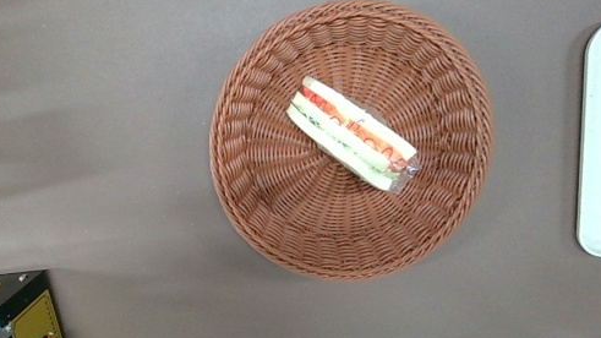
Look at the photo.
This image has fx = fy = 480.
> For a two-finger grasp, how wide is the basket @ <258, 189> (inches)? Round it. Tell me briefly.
For the basket @ <258, 189>, the width is 11 inches.
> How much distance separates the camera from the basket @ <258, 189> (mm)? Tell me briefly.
Relative to the camera, the basket @ <258, 189> sits at a depth of 558 millimetres.
